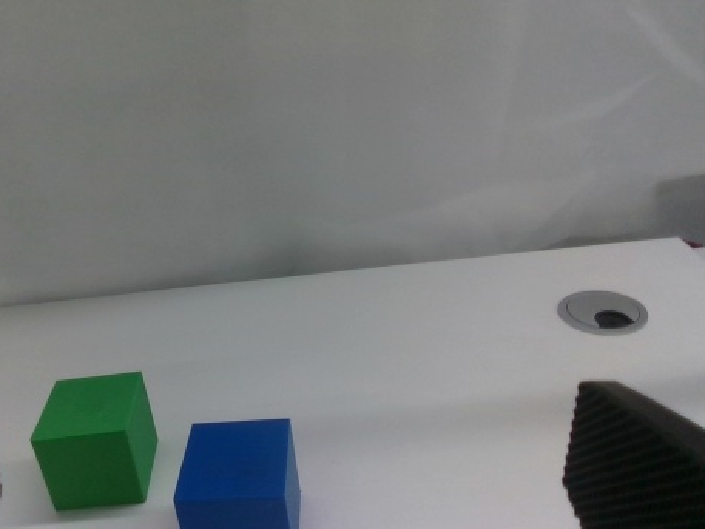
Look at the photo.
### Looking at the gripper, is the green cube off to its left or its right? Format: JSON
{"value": "left"}

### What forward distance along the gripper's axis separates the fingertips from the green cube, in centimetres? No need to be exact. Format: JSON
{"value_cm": 20}

